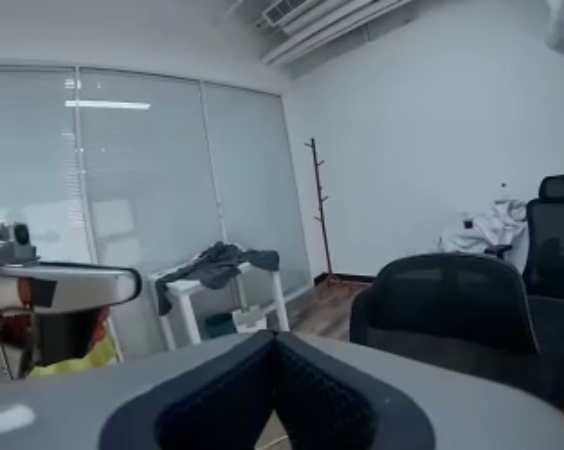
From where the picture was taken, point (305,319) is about two hundred forty-two centimetres away.
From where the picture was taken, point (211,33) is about two hundred twenty-six centimetres away.
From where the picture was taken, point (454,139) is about two hundred four centimetres away.
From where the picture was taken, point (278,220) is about two hundred eighty-six centimetres away.
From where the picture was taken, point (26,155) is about one hundred thirty-three centimetres away.
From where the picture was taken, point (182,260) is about two hundred twelve centimetres away.
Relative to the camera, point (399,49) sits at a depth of two hundred eighteen centimetres.
